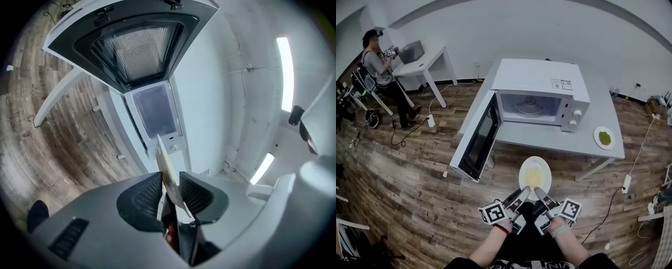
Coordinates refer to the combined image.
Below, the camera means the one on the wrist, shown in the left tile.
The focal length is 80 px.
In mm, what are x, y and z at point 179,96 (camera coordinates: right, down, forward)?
(199, -760, 1477)

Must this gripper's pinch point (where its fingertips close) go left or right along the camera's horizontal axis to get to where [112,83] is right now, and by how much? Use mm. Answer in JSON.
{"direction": "left", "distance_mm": 186}

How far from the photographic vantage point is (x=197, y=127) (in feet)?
6.097

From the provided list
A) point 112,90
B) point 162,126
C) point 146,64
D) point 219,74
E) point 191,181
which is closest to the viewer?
point 191,181

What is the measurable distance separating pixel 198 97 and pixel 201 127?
732mm

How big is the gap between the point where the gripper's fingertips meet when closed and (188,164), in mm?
2516

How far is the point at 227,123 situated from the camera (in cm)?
209.4

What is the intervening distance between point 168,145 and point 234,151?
2907 mm

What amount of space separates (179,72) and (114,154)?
1935 mm

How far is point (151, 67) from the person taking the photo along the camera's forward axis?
21.6 cm

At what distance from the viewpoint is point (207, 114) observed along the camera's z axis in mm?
1798

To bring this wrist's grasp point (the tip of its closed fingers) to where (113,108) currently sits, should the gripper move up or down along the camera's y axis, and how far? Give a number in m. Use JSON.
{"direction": "up", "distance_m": 0.150}

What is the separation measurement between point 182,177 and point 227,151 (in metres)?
3.363

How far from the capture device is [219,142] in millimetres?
2294

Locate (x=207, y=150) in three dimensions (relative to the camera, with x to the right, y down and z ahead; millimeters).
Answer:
(1161, 516, 2277)

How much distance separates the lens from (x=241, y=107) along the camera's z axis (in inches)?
63.45

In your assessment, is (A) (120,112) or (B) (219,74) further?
(B) (219,74)

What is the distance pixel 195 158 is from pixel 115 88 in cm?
242.2

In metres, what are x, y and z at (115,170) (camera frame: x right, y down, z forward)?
(-0.852, 0.579, 1.066)

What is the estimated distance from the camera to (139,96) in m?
0.370

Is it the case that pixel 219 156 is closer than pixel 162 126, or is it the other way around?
pixel 162 126

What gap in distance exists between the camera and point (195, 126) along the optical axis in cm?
183.6

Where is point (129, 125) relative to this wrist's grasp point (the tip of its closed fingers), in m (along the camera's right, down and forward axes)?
(-0.194, -0.093, 0.238)

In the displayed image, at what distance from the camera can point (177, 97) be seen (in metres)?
1.486

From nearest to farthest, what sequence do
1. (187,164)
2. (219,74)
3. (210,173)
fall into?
(219,74) → (187,164) → (210,173)

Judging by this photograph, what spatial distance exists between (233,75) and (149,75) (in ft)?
7.992

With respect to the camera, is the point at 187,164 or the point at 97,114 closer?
the point at 97,114
